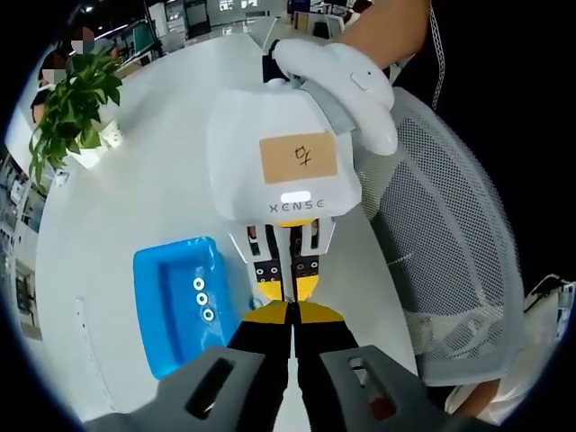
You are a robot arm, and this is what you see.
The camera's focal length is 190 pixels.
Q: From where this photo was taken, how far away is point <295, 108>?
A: 6.0 centimeters
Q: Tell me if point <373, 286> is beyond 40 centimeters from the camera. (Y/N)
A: N
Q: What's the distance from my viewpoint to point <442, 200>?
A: 19.5 centimeters
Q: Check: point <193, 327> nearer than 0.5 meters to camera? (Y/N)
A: Y
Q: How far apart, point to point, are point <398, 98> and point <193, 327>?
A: 41.5 centimeters
